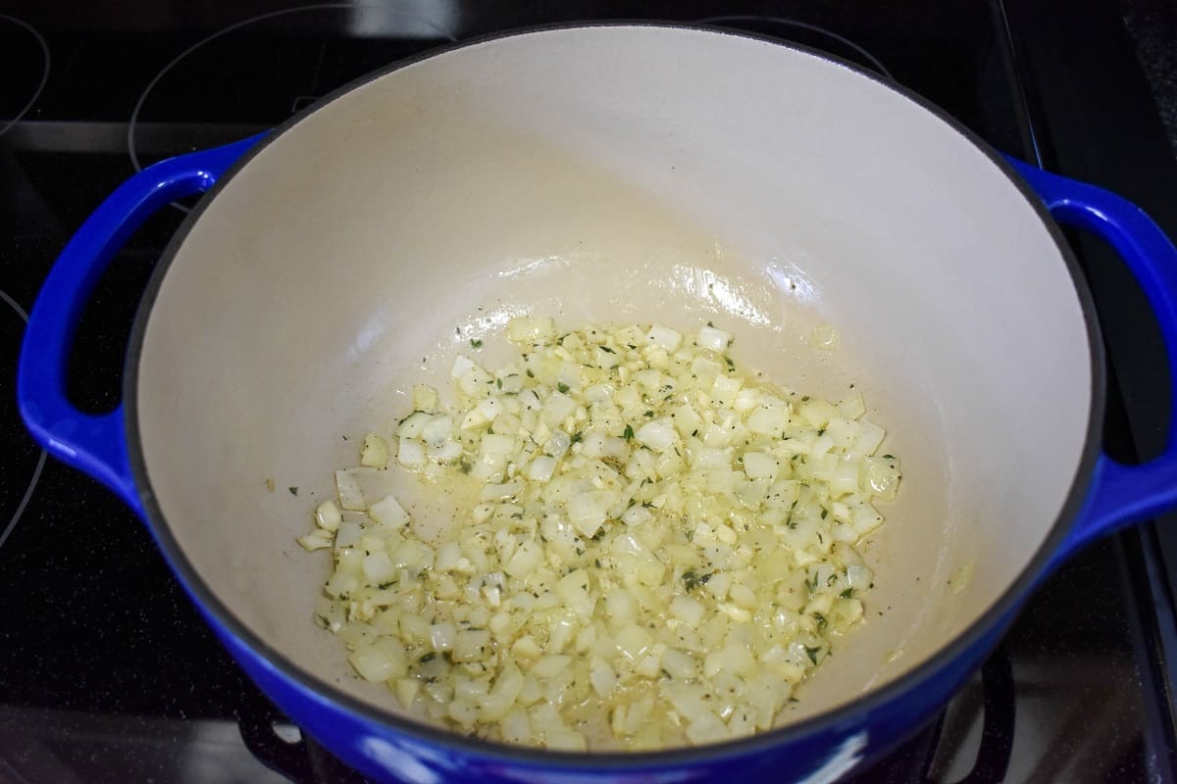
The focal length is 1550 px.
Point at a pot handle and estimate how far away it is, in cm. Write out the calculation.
Pixel: (66, 312)
Endpoints: (52, 453), (154, 164)
Size in the image = sqrt((154 - 52)^2 + (453 - 164)^2) = 306 px
True size ≈ 9.0 cm
Depth = focal length * true size / size in the image = 1550 * 9.0 / 306 = 45.6 cm
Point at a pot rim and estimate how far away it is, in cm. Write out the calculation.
Pixel: (682, 754)
Endpoints: (137, 485), (1091, 471)
Size in the image = sqrt((1091 - 137)^2 + (485 - 471)^2) = 954 px
True size ≈ 24.1 cm
Depth = focal length * true size / size in the image = 1550 * 24.1 / 954 = 39.2 cm
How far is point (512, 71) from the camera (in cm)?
54.9
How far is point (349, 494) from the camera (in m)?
0.54
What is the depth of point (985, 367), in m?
0.52
